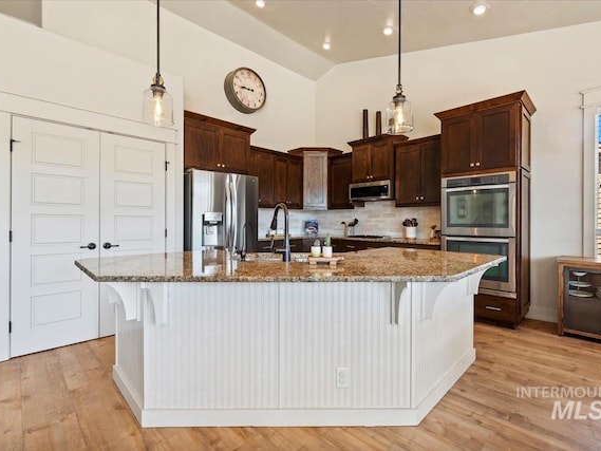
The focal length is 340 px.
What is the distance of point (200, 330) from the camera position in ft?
6.13

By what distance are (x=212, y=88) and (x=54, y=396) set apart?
3.96m

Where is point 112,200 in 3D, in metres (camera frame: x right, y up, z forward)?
(-1.88, 0.25, 3.45)

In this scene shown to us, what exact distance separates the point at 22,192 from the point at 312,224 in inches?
158

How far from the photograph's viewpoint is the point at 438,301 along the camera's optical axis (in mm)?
2118

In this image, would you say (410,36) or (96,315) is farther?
(410,36)

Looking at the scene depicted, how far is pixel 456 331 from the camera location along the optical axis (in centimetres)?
243

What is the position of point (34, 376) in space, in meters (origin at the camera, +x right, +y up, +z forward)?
(-1.97, -1.12, 2.57)

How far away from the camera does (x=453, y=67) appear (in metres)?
4.53

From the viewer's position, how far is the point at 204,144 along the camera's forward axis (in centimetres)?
414

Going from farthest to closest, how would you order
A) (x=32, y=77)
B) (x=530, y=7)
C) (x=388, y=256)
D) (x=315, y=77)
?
(x=315, y=77) → (x=530, y=7) → (x=32, y=77) → (x=388, y=256)

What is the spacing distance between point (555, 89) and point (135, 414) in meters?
5.01

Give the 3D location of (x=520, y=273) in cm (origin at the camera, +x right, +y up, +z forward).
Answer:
(233, -50, 354)

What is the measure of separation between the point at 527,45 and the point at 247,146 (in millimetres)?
3625

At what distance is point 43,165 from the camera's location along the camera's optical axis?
3047 millimetres

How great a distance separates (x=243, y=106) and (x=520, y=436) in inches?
188

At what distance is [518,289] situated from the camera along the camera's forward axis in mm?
3532

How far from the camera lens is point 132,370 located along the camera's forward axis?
2098 millimetres

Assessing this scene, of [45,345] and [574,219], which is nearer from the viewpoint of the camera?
[45,345]

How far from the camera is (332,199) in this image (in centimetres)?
560

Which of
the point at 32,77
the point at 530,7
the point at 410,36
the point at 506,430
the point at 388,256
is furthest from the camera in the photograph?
the point at 410,36

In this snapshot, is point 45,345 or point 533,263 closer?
point 45,345

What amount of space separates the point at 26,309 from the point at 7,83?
1.90m
